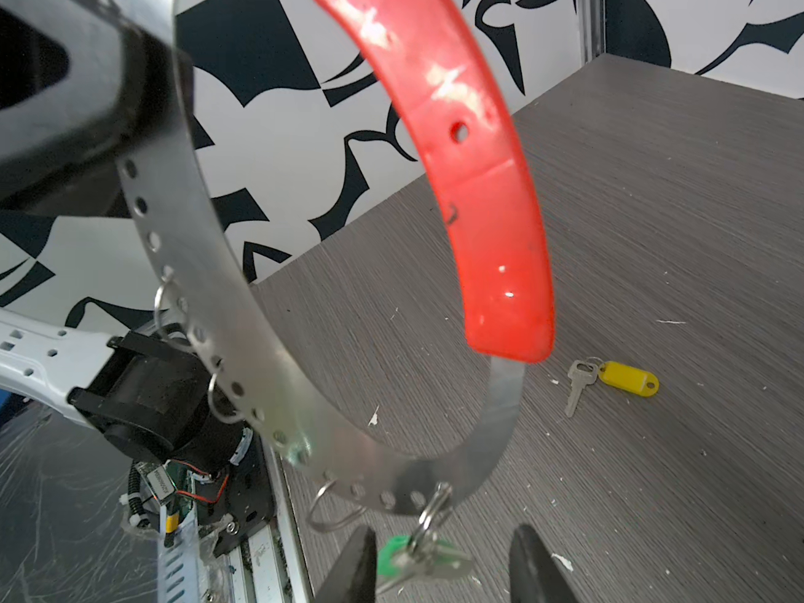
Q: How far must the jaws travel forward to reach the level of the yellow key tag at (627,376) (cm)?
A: 22.6 cm
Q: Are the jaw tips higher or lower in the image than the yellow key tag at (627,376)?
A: lower
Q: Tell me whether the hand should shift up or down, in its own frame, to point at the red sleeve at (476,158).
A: up
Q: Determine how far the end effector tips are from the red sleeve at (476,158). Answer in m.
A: 0.078 m
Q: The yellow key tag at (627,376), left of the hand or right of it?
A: right
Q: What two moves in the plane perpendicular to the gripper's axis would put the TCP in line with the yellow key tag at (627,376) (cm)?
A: 15.9 cm to the right and 11.9 cm down
